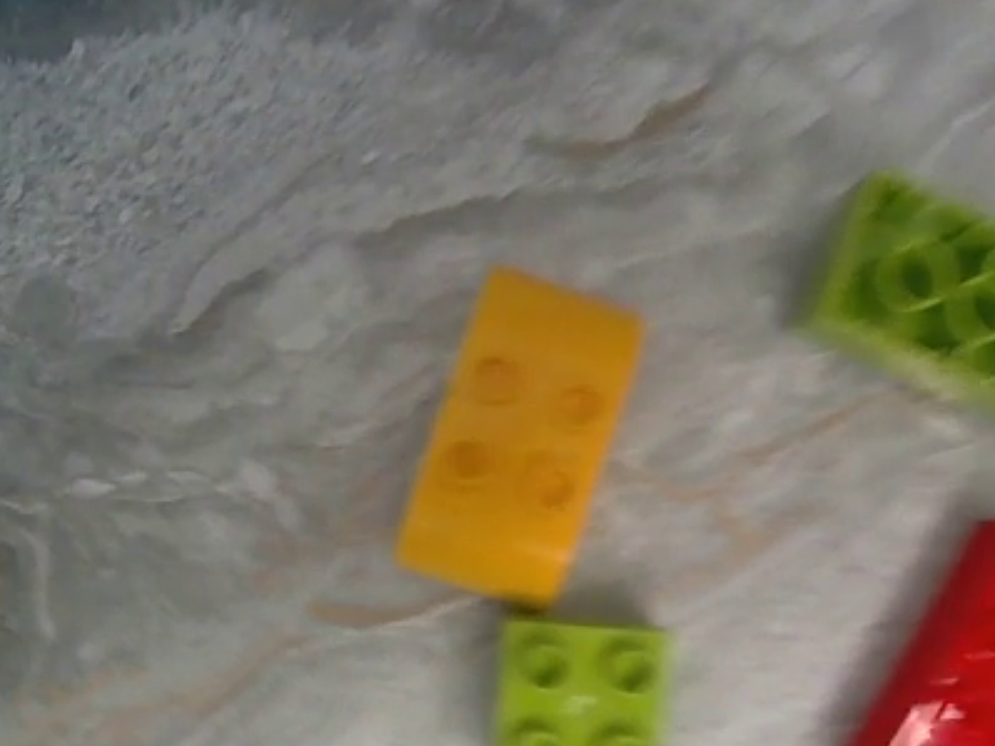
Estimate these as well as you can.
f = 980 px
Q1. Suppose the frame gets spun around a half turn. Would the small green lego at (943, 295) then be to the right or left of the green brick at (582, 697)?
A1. left

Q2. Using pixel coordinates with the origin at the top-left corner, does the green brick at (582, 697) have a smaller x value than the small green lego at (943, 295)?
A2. yes

